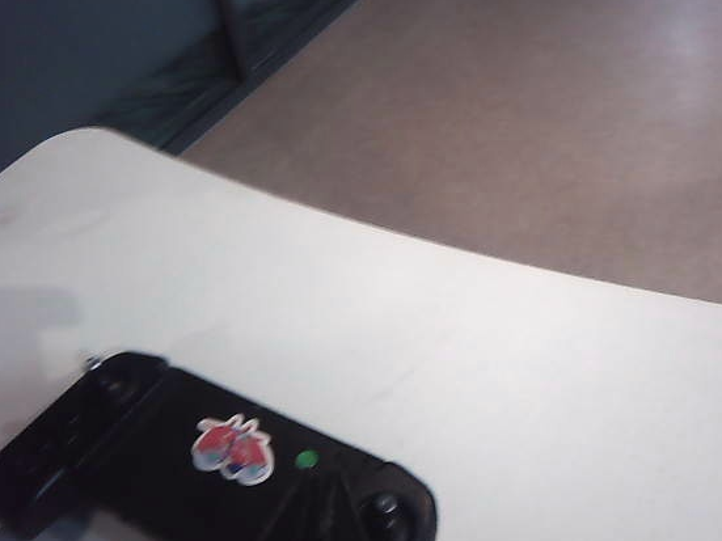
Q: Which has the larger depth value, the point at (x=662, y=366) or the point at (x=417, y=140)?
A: The point at (x=417, y=140).
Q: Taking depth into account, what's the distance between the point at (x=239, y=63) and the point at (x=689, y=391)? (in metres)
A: 1.76 m.
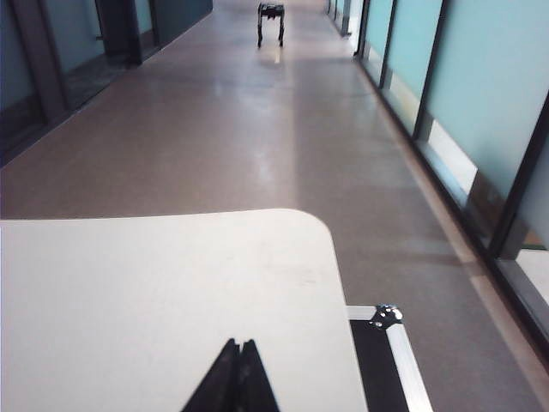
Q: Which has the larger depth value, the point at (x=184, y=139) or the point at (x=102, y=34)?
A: The point at (x=102, y=34).
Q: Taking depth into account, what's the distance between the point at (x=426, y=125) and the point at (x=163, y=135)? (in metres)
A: 1.50 m.
